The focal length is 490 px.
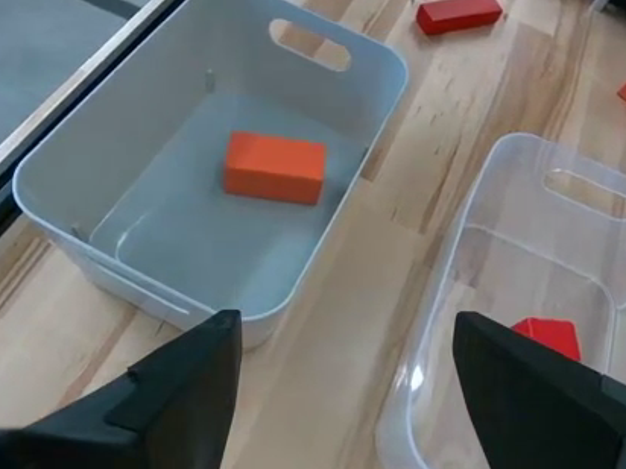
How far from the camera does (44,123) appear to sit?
31.9 centimetres

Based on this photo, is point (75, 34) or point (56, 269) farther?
point (75, 34)

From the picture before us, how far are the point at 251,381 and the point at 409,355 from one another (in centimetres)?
9.5

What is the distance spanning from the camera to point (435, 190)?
1.169 feet

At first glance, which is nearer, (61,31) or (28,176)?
(28,176)

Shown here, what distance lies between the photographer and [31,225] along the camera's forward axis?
297 millimetres

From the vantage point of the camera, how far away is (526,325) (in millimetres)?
281

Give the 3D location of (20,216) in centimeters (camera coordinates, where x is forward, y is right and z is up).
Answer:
(29.9, -17.9, 1.1)

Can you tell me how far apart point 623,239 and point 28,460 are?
353 mm

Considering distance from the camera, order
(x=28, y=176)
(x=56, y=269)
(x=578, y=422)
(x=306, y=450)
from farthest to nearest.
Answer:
(x=56, y=269)
(x=306, y=450)
(x=28, y=176)
(x=578, y=422)

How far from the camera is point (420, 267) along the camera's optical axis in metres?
0.32

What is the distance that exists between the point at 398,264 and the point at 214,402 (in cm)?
25.1

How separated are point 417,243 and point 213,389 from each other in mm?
266

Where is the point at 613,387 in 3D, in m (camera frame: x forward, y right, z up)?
(0.071, 0.044, -0.023)

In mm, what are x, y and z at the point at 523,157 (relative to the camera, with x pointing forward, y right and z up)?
(290, 124, 45)

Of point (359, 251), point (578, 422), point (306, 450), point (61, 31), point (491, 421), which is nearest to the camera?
point (578, 422)

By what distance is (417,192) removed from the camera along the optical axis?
0.35 m

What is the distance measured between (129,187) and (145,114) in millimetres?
48

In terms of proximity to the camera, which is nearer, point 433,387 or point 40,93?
point 433,387

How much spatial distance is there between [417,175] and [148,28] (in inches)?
9.06

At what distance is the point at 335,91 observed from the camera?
33.8cm

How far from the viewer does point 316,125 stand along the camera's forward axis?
1.197 ft

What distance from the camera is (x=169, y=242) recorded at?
301mm
